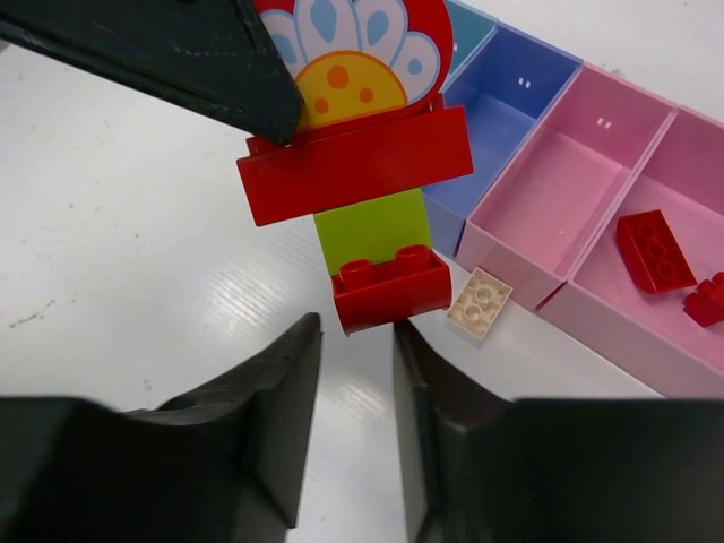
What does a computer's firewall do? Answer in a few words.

Filters network traffic

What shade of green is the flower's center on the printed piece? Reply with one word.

Yellow

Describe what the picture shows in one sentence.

Dark gripper jaws are near a stack of toy bricks with a flower design, above a white surface with colored compartments holding red bricks.

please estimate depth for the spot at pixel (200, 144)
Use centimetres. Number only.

42.0

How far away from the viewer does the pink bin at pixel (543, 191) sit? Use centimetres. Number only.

37.7

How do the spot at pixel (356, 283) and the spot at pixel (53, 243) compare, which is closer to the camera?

spot at pixel (356, 283)

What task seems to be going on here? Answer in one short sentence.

A gripper seems to be handling toy building bricks.

